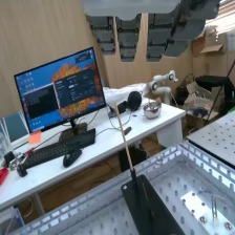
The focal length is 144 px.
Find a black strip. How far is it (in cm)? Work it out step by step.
Pixel: (152, 210)
Opposite edges: (134, 222), (163, 203)
Apparent size = √((163 − 134)² + (222 − 203)²) = 35 px
Physical size ≈ 6.7 cm
Distance = focal length × physical size ÷ apparent size = 144 × 6.7 ÷ 35 = 27.6 cm
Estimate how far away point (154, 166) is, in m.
0.42
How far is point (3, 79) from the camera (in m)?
2.33
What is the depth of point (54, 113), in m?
0.99
